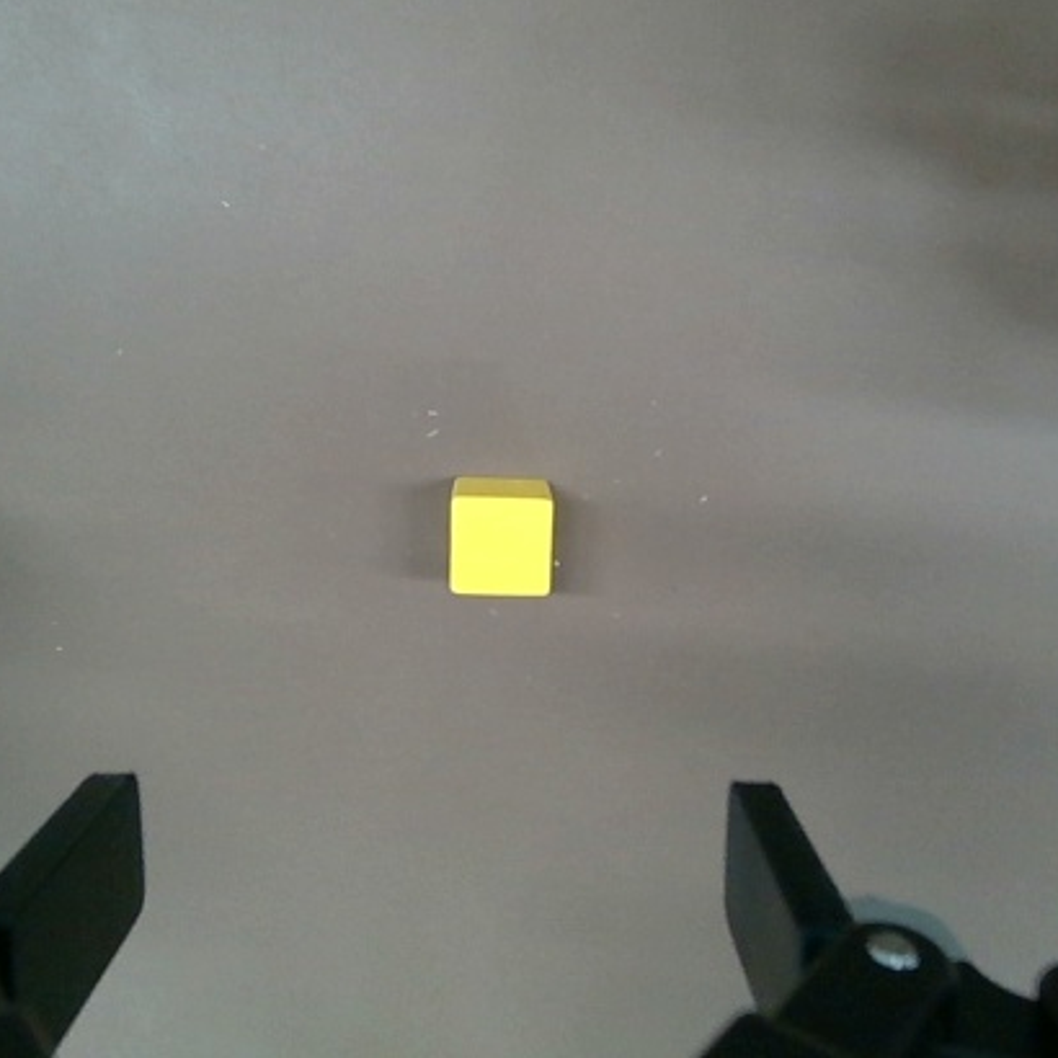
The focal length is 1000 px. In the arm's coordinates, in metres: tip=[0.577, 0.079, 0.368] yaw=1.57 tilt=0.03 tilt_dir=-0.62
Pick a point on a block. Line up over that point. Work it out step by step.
Block: at (499, 514)
Going straight down, the gripper lands at: (494, 458)
Offset right in the image ~ 0.003 m
Offset up in the image ~ -0.020 m
Image right, in the arm's axes = (cos(yaw), sin(yaw)) = (cos(1.57), sin(1.57)) = (0.001, 1.000)
Image up, in the arm's axes = (-sin(yaw), cos(yaw)) = (-1.000, 0.001)
Move = offset right * image right + offset up * image up = 0.003 * (0.001, 1.000) + (-0.020) * (-1.000, 0.001) = (0.020, 0.003) m
New position = tip + move = (0.577, 0.079) + (0.020, 0.003) = (0.597, 0.082) m
Length of the move = sqrt(0.020**2 + 0.003**2) = 0.02022 m
Lined up to begin with (within 0.02 m)? 0.02022 >= 0.02, so no
